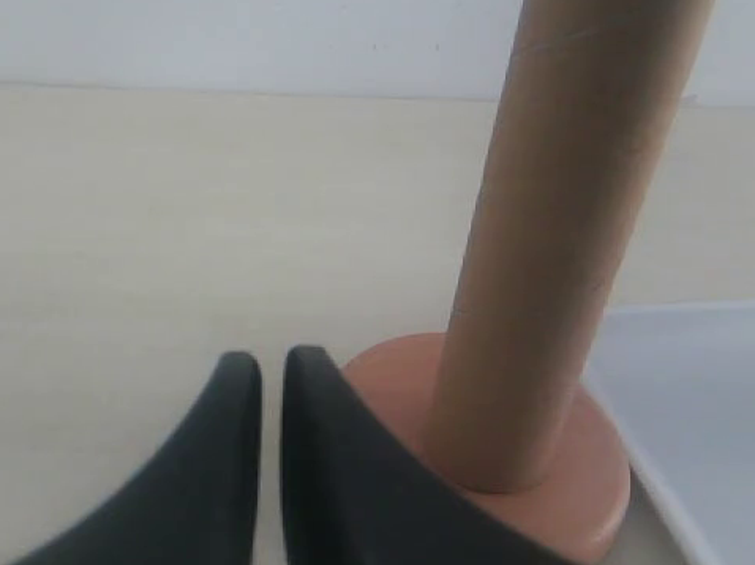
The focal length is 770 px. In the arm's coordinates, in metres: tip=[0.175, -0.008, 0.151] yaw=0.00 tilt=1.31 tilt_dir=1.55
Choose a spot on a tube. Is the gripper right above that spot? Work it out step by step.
Tube: at (559, 190)
Going straight down, the gripper lands: below the image
Error right in the image ~ 0.086 m
Error up in the image ~ 0.118 m
Image right, in the arm's axes = (cos(yaw), sin(yaw)) = (cos(0.00), sin(0.00)) = (1.000, 0.000)
Image up, in the arm's axes = (-sin(yaw), cos(yaw)) = (0.000, 1.000)
Move = error right * image right + error up * image up = 0.086 * (1.000, 0.000) + 0.118 * (0.000, 1.000) = (0.086, 0.118) m
Goal = tip + move = (0.175, -0.008) + (0.086, 0.118) = (0.261, 0.110) m
Distance to move = sqrt(0.086**2 + 0.118**2) = 0.146 m
Lined up (within 0.02 m)? 0.146 >= 0.02, so no
